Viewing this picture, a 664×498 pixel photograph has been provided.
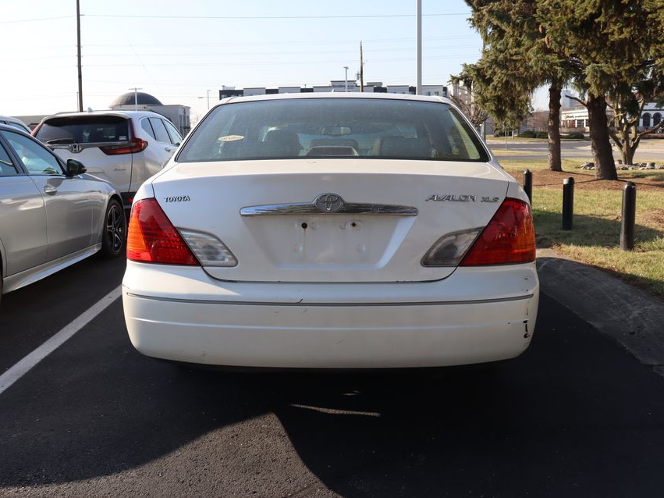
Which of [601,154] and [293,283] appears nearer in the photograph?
[293,283]

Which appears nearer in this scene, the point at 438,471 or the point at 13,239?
the point at 438,471

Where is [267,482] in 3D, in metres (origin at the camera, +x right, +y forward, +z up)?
(-0.28, 3.09, -1.00)

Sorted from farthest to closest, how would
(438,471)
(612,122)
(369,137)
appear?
(612,122), (369,137), (438,471)

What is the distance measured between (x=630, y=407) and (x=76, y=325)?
3.95m

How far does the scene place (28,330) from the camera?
215 inches

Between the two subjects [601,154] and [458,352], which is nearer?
[458,352]

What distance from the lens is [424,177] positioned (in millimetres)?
3282

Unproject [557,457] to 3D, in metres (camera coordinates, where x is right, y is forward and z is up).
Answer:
(1.02, 3.30, -0.95)

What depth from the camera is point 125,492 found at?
2998mm

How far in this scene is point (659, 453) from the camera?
11.0 feet

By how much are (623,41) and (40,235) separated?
8.62m

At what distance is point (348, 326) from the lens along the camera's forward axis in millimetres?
3155

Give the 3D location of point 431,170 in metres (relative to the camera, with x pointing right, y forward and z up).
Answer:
(0.47, 3.41, 0.37)

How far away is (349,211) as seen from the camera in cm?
318

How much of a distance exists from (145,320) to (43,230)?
3.43 m

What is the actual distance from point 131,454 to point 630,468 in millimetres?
2239

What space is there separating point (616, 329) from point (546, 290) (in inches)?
53.9

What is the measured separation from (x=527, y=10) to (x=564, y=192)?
28.3 ft

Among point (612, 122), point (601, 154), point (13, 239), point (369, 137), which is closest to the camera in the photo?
point (369, 137)

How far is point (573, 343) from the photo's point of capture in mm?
5041

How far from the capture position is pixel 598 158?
706 inches

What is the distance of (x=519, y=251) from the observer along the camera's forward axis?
3.37m
